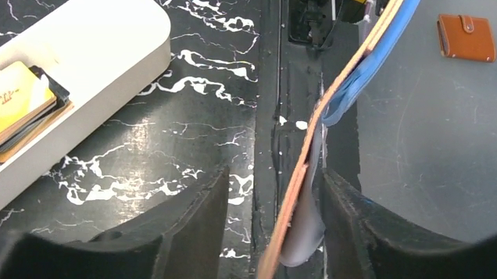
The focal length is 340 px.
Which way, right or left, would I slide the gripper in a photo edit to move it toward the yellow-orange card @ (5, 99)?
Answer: left
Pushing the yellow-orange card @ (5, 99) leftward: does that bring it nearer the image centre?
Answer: no
